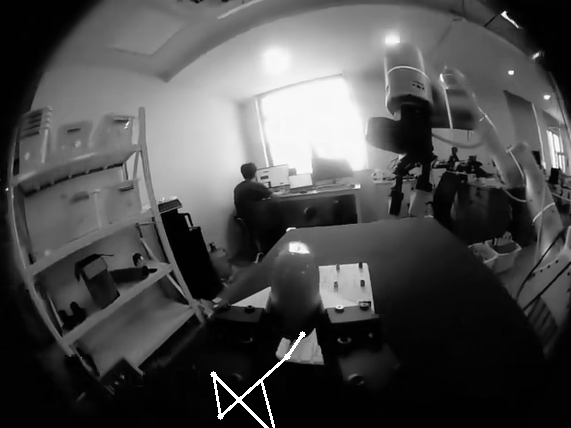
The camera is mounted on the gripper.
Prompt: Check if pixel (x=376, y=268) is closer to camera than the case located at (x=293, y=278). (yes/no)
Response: no

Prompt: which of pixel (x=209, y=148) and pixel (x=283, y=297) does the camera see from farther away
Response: pixel (x=209, y=148)

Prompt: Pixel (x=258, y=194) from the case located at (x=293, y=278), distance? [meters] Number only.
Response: 2.16

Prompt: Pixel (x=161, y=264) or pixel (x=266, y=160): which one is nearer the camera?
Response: pixel (x=161, y=264)

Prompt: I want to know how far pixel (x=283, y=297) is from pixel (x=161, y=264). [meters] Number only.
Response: 1.49

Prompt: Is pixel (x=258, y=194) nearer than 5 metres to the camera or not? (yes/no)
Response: yes

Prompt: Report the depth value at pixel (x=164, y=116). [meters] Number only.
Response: 1.56

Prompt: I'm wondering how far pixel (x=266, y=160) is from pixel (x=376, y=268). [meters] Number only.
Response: 3.05

